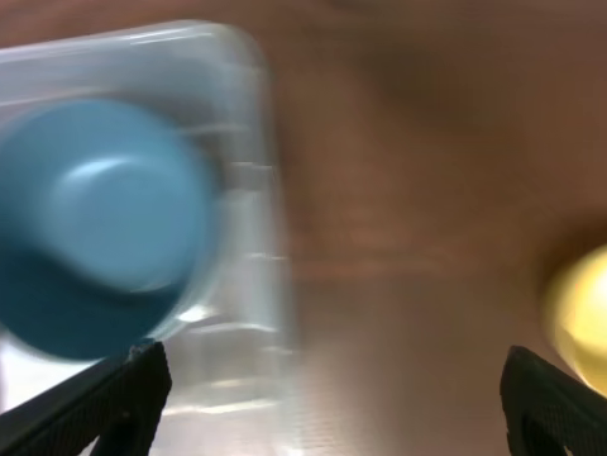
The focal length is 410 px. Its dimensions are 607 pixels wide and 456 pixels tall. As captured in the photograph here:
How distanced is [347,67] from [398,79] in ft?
0.158

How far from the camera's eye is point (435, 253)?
1.155 feet

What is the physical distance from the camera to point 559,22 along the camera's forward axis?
1.187ft

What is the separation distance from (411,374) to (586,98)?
29.4 cm

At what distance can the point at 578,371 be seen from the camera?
12.74 inches

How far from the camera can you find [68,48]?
1.255 feet

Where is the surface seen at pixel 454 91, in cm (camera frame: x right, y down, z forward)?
(13.7, -12.3, 36.2)

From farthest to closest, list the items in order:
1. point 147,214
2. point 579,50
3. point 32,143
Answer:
1. point 579,50
2. point 147,214
3. point 32,143

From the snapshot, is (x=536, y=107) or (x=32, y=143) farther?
(x=536, y=107)

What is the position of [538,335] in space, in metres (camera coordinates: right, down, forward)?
(0.204, 0.093, 0.342)

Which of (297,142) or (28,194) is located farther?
(297,142)

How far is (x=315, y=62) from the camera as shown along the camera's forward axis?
370 millimetres

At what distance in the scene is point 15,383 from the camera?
14.24 inches

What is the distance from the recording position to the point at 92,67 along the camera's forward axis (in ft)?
1.247

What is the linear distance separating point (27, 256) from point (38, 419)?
0.286 metres

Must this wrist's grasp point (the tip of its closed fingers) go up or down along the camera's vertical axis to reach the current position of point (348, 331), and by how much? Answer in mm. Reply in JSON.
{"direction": "down", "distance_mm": 54}

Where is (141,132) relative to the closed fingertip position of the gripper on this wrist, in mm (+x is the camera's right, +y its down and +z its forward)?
(-123, -104, 210)

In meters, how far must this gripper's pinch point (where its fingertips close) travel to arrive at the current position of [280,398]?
0.279

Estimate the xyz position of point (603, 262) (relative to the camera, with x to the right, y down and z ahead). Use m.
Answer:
(0.262, 0.030, 0.340)

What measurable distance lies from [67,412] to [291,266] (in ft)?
0.956

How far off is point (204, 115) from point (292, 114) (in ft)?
0.260

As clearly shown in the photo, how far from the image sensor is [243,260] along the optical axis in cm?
36.0

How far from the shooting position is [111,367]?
0.081 metres

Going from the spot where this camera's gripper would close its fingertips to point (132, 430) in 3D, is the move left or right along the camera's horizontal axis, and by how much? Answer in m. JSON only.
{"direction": "left", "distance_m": 0.040}

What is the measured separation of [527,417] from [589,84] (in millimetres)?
390

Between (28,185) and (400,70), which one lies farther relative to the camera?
(400,70)

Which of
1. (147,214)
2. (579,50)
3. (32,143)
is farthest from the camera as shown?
(579,50)
